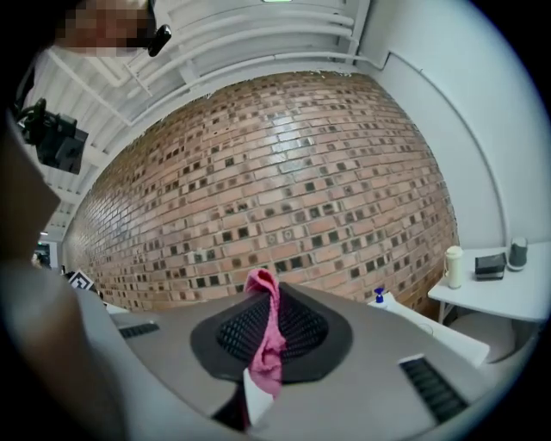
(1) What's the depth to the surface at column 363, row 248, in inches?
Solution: Approximately 20.3 inches
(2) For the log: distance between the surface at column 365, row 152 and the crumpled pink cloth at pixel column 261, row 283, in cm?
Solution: Approximately 82.4 centimeters
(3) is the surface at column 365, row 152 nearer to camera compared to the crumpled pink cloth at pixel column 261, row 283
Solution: No
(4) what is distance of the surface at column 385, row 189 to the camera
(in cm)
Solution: Approximately 54.7 centimeters
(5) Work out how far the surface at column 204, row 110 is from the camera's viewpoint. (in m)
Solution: Approximately 0.717 meters
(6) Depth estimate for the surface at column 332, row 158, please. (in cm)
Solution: Approximately 58.9 centimeters
